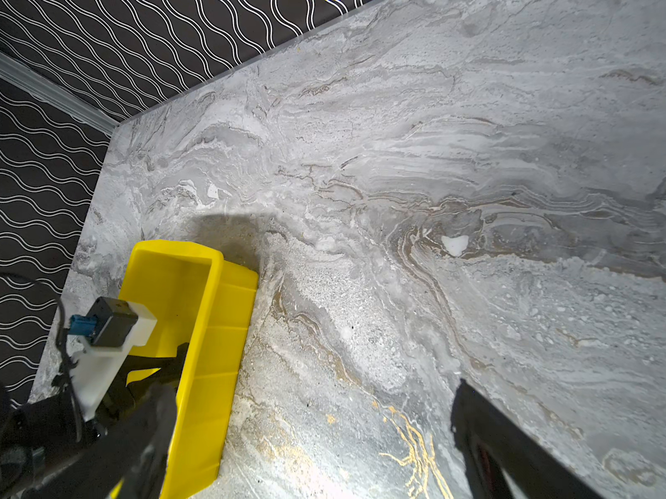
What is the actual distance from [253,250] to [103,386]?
0.636 ft

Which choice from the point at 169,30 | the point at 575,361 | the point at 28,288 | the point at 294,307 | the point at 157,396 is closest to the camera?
the point at 157,396

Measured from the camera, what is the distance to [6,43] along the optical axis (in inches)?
21.16

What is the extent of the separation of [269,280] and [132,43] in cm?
54.3

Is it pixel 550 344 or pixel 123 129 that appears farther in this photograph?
pixel 123 129

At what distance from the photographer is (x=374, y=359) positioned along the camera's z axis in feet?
0.85

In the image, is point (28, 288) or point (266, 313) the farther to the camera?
point (28, 288)

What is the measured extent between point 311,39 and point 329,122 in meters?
0.15

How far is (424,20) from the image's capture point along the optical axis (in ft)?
1.04

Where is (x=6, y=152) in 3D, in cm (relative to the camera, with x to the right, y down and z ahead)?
(-74.5, -20.7, 58.5)

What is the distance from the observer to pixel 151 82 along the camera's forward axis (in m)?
0.60

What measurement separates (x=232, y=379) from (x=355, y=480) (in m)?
0.16

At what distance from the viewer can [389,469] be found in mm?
234

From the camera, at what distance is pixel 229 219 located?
397 mm

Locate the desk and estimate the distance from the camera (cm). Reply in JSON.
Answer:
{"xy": [448, 173], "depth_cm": 26.7}

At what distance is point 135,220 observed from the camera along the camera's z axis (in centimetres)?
53.0

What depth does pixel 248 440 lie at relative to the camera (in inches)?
11.80

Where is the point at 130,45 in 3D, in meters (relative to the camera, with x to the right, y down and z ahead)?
(-0.397, -0.374, 0.514)
